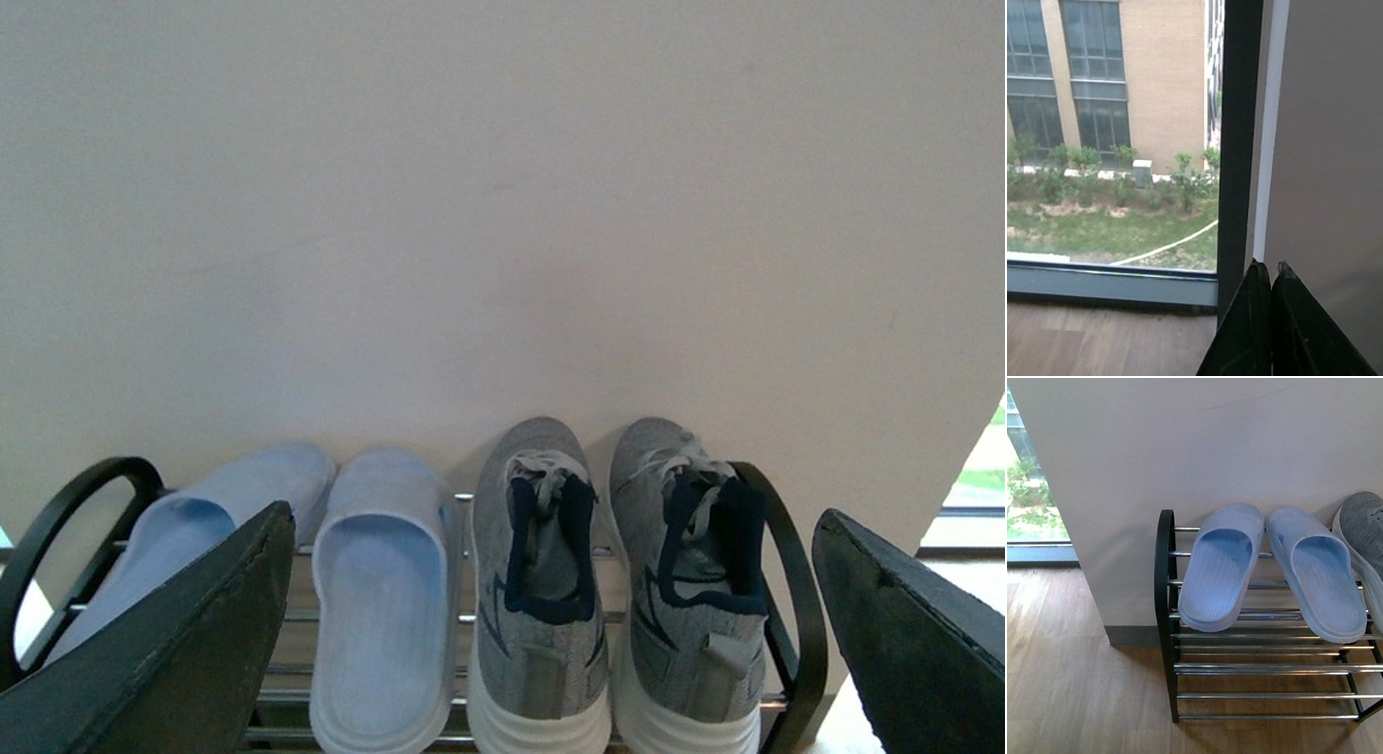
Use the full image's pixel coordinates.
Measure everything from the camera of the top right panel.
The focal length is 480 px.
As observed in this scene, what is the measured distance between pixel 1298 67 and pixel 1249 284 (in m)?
0.380

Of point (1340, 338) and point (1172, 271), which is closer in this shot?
point (1340, 338)

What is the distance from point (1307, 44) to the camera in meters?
0.421

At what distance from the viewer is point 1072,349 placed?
3.459ft

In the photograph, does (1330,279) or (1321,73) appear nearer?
(1321,73)

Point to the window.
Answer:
[1044,73]

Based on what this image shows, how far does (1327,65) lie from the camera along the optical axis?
430 millimetres

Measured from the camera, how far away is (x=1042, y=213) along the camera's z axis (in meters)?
1.132

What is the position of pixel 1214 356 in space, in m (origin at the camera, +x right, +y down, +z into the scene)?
(0.003, 0.025, 0.070)

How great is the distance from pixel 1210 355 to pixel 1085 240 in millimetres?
1128

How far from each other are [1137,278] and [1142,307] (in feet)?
0.252

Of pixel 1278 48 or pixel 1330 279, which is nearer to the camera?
pixel 1278 48

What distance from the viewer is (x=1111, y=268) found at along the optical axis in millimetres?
1195

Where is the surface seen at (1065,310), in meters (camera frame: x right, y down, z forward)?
(-0.302, 0.289, 1.144)

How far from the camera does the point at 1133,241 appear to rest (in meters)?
1.145

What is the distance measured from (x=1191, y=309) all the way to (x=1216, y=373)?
1.092 metres

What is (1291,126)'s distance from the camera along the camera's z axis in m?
0.470

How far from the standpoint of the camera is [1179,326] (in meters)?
1.094
